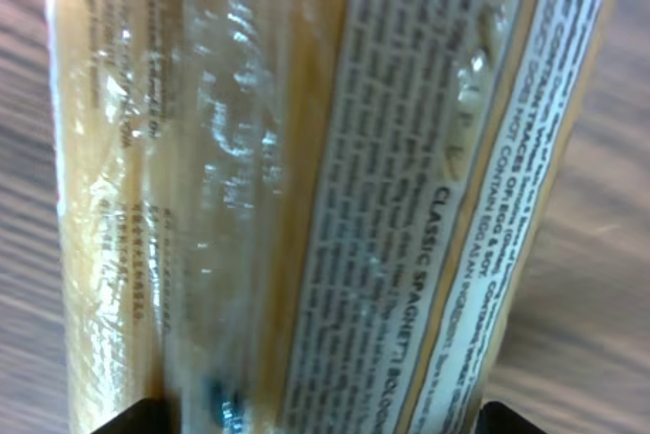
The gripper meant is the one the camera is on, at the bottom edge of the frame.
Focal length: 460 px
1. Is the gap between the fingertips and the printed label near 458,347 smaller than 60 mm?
yes
